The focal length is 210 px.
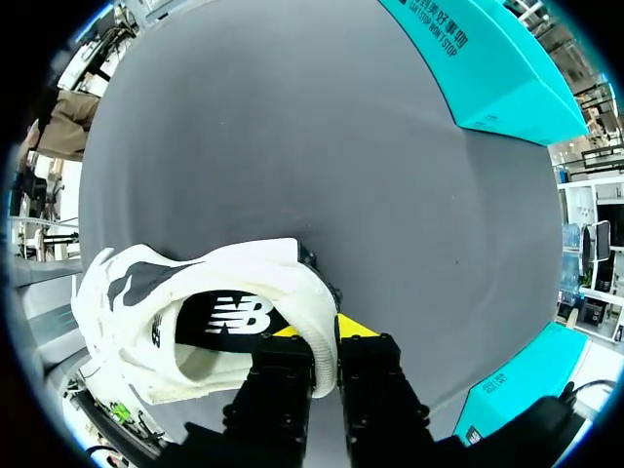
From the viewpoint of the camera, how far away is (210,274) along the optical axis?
0.288ft

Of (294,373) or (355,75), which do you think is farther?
(355,75)

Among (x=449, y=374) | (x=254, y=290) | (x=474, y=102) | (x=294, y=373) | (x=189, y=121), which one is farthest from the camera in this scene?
(x=449, y=374)

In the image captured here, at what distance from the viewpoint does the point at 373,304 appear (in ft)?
0.63

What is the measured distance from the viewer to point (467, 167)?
0.19 m

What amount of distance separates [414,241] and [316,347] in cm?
15.0

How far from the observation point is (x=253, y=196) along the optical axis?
180 millimetres

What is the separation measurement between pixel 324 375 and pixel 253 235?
0.14 meters

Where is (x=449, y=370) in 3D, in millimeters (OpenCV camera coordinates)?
(171, 181, 205)

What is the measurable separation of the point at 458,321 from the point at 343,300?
0.15 meters

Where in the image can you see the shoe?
[196,312]

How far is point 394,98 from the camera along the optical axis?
0.18 m

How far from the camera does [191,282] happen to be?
84mm

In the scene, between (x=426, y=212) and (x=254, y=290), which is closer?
(x=254, y=290)

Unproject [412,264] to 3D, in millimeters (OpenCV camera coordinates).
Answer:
(86, 25, 192)

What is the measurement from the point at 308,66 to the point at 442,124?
0.17 meters

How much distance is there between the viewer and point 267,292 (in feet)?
0.29

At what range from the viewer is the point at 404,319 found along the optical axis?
0.20 m
